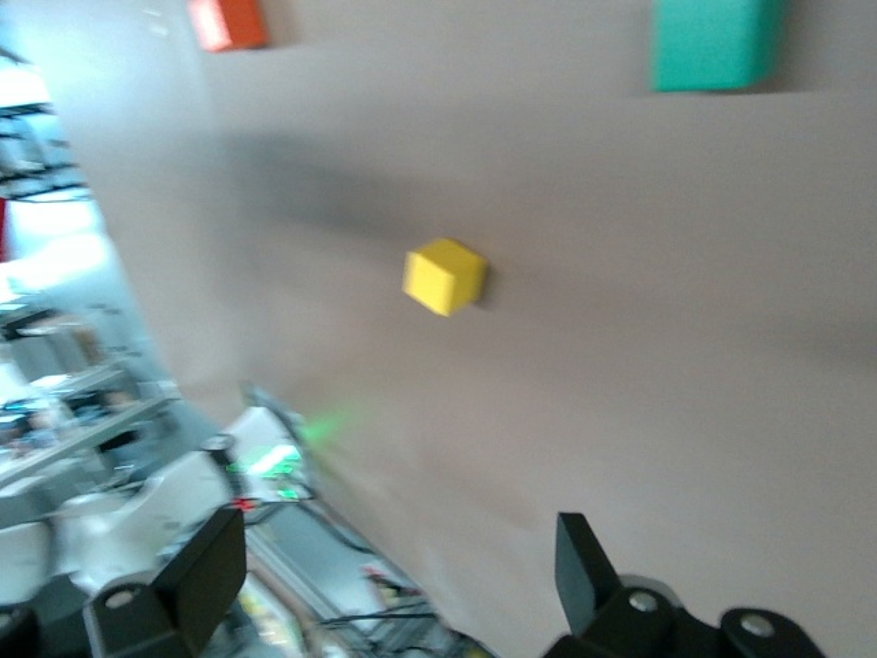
Compute the distance from the fingertips to the green block. Answer in inches. Return JSON.
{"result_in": 10.7}
Relative move from jaws to the yellow cube? Answer in inches. Return JSON. Count right and up and forward as positive.
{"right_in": 0.7, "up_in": 2.9, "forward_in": 12.5}
